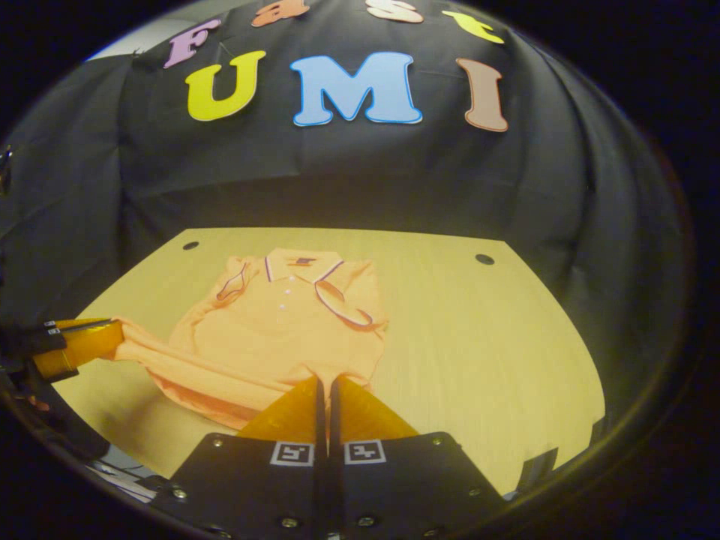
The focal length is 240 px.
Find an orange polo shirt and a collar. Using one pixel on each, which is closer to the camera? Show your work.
Orange polo shirt: at (286, 325), depth ≈ 36.0 cm
Collar: at (310, 265), depth ≈ 50.0 cm
Compare the depths: 36.0 < 50.0
Answer: orange polo shirt
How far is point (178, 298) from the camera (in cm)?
41.8
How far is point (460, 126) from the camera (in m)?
0.446
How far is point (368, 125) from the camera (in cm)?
50.7
